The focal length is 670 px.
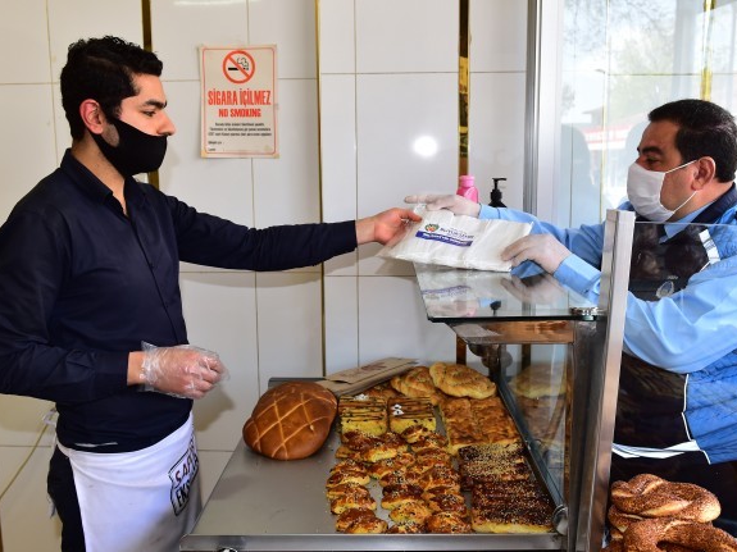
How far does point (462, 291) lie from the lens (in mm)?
1298

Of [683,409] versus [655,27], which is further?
[655,27]

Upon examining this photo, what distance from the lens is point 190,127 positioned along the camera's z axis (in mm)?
2691

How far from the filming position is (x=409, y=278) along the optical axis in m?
2.61

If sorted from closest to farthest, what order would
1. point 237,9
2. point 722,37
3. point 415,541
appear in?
point 415,541, point 722,37, point 237,9

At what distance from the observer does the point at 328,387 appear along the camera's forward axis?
2205 mm

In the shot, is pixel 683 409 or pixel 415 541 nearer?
pixel 683 409

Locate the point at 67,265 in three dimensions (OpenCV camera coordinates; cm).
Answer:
(-72, -2, 162)

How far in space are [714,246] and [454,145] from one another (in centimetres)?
153

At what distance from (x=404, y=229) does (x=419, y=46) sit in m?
0.80

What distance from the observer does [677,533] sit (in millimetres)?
961

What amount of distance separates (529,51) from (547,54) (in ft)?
0.35

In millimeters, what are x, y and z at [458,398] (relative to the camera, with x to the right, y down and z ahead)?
(288, 394, 2148)

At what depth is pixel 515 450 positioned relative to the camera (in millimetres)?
1721

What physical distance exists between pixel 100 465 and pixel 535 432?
1.11 meters

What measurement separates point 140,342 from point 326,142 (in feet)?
3.58

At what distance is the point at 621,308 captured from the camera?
101cm

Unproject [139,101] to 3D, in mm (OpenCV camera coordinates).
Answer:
(-580, -441, 1717)

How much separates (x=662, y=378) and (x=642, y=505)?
21 centimetres

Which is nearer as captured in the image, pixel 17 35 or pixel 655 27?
pixel 655 27

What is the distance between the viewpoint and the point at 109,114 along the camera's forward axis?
169 centimetres

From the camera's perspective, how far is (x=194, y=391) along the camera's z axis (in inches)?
64.5

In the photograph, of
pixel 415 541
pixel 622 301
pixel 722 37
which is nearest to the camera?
pixel 622 301
